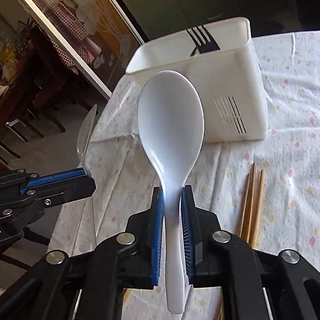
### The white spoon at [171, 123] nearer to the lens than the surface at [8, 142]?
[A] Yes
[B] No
A

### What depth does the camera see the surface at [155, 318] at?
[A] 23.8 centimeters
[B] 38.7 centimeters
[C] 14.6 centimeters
A

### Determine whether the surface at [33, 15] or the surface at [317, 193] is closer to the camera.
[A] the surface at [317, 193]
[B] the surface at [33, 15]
A

